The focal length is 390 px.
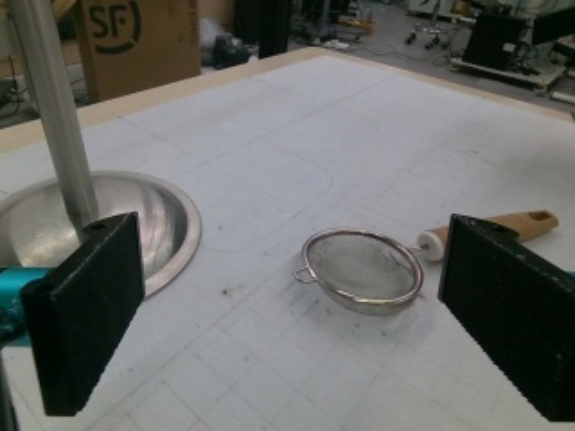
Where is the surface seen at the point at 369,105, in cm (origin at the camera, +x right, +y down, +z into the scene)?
(9.9, -13.6, 49.0)

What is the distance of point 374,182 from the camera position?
0.34 m

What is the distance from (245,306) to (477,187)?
9.62 inches

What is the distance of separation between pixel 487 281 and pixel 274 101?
0.41 meters

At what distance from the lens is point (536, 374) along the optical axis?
7.4 cm

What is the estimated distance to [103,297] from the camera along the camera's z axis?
2.89 inches

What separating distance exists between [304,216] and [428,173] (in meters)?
0.14

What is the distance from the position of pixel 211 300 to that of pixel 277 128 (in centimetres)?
23.8

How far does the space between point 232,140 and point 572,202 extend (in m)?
0.30

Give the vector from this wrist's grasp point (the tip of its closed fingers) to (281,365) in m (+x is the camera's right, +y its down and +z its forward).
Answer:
(-0.003, 0.066, 0.076)

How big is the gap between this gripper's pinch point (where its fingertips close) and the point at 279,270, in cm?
13.1

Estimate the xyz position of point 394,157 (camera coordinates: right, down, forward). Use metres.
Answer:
(0.101, -0.056, 0.382)

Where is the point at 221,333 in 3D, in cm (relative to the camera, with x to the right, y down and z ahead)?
(-3.4, 6.1, 19.9)

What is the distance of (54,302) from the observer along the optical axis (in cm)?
5.8

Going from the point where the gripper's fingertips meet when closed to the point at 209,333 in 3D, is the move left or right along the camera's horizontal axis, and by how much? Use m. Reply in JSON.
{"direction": "left", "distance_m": 0.040}

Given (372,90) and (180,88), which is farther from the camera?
(372,90)

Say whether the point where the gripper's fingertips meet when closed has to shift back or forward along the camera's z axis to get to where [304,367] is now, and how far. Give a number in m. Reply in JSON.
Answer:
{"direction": "forward", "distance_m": 0.077}

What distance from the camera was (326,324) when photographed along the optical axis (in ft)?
0.70

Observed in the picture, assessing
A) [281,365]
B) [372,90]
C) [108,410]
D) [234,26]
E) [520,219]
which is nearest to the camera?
[108,410]

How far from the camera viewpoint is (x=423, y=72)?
2849 millimetres

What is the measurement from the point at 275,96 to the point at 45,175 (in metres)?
0.28

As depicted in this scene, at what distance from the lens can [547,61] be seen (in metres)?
3.08

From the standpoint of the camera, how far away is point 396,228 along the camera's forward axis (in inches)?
11.47

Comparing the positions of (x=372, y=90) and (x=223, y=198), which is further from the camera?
(x=372, y=90)

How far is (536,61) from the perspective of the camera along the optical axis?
2892 mm

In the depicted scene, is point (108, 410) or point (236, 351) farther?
point (236, 351)

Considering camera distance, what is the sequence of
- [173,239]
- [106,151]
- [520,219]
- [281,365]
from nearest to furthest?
[281,365]
[173,239]
[520,219]
[106,151]
